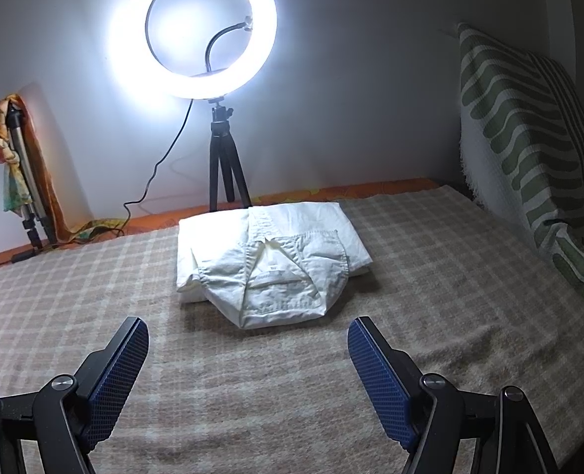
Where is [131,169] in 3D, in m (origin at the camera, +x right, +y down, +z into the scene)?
(-0.304, -0.133, 0.519)

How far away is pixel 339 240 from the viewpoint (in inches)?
16.12

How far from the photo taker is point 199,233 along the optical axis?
0.406 meters

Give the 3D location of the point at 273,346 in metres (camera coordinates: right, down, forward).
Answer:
(-0.017, 0.114, 0.303)

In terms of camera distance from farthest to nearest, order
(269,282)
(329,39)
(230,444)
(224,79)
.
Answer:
1. (329,39)
2. (224,79)
3. (269,282)
4. (230,444)

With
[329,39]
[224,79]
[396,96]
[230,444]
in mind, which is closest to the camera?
[230,444]

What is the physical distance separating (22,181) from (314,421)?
614 millimetres

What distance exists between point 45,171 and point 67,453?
598 millimetres

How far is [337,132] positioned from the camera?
592 mm

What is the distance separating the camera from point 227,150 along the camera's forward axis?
48.7 centimetres

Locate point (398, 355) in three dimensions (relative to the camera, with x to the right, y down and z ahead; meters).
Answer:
(0.034, 0.036, 0.086)

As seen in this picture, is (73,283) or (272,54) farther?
(272,54)

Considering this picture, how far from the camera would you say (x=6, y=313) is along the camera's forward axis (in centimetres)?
32.0

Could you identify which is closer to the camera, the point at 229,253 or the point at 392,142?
the point at 229,253

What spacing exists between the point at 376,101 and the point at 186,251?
479 mm

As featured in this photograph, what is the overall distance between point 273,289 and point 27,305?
39.7 centimetres

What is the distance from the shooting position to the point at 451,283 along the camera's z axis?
371 mm

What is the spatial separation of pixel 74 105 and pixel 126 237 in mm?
279

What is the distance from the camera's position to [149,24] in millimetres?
379

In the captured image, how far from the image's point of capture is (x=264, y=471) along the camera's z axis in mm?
189

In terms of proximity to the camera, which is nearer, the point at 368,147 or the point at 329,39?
the point at 329,39

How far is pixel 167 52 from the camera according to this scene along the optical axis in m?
0.415

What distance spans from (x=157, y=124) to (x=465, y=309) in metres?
0.570
